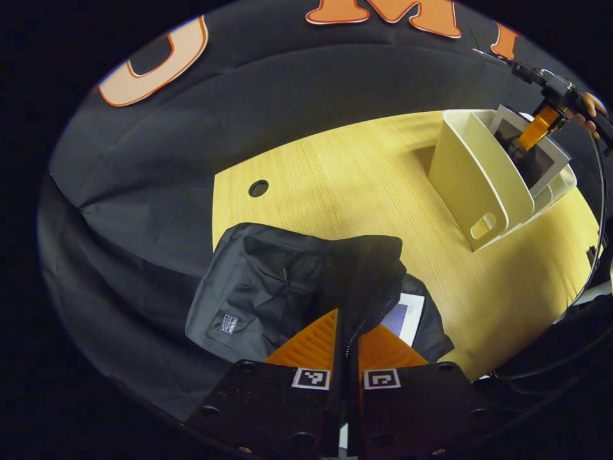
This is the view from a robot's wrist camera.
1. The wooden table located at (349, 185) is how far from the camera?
Approximately 439mm
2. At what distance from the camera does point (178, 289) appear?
Approximately 654mm
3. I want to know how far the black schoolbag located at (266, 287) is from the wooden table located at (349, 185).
Approximately 298mm
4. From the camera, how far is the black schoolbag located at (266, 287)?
Approximately 330mm
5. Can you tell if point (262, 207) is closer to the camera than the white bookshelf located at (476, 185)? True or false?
False
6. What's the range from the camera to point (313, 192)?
Approximately 455mm
